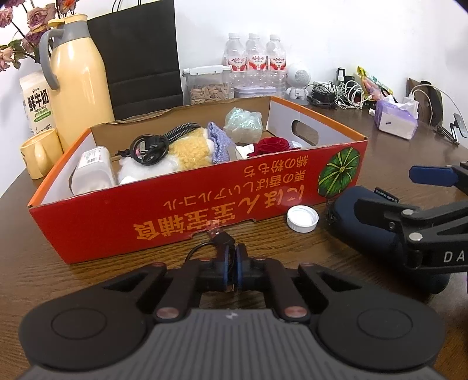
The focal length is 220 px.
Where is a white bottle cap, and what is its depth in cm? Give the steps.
Position in the image: (303, 218)
Edge pixels: (286, 215), (317, 223)
Size in pixels = sqrt((317 - 286)^2 + (223 - 215)^2) = 32 px
Physical size ≈ 3.0 cm
Distance = focal length * physical size / size in pixels = 220 * 3.0 / 32 = 20.6 cm
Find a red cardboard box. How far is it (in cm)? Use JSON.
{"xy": [187, 210], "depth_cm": 16.7}
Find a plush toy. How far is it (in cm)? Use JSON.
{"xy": [187, 153], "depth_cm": 21.2}
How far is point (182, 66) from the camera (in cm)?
54.8
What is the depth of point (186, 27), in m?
0.478
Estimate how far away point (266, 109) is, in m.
0.379
